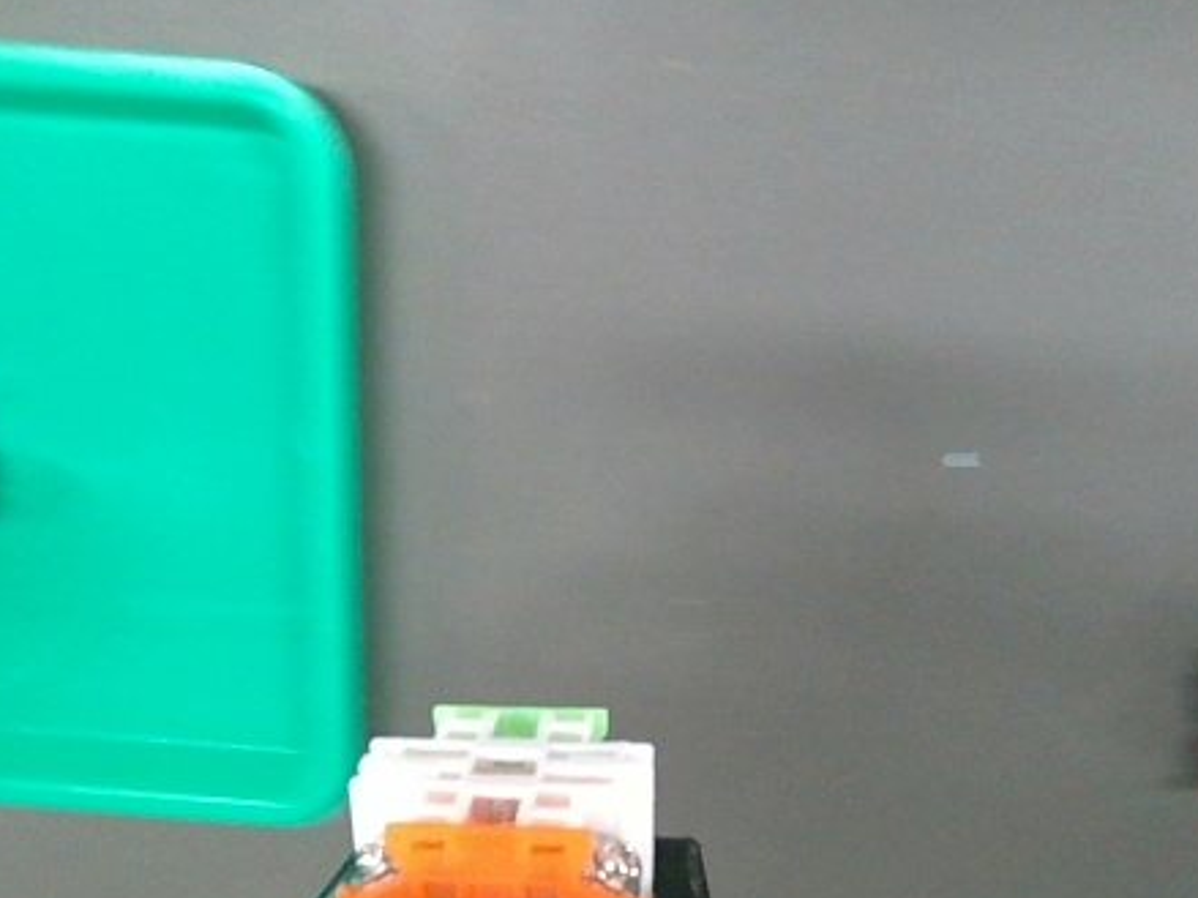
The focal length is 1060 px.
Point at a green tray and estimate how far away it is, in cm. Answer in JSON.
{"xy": [94, 236], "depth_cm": 42.3}
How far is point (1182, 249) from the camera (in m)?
0.414
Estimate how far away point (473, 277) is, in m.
0.427
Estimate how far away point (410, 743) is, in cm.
14.3
